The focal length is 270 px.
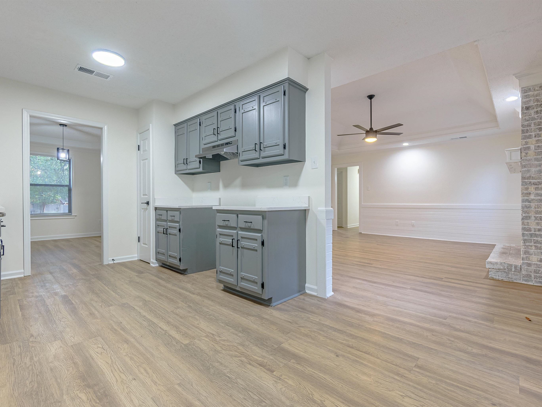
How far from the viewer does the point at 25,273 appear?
356cm

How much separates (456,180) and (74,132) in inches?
346

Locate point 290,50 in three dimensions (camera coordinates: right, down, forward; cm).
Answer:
(20, -152, 270)

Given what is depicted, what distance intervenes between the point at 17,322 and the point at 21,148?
97.7 inches

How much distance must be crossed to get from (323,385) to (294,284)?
4.33 feet

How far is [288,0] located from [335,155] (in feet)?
21.5

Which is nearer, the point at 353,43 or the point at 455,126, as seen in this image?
the point at 353,43

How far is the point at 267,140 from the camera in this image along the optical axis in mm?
2872

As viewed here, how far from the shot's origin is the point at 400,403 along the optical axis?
49.4 inches

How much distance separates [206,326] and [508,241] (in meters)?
6.41

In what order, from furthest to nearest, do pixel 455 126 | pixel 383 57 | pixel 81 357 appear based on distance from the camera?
pixel 455 126, pixel 383 57, pixel 81 357

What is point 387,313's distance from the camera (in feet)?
7.42

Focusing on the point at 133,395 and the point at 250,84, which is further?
the point at 250,84

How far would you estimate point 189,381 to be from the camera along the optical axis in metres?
1.45

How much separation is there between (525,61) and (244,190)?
340 centimetres

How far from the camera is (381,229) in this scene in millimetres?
7415

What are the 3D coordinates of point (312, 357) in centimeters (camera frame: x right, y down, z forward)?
(25, 93, 165)

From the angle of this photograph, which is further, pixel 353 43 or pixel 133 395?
pixel 353 43

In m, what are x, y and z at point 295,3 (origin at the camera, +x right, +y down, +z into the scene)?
(0.19, -1.56, 2.12)

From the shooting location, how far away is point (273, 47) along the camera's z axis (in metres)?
2.72

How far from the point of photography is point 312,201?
2.79 metres

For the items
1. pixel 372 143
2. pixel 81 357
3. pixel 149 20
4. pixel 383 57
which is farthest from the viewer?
pixel 372 143

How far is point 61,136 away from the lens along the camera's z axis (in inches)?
260
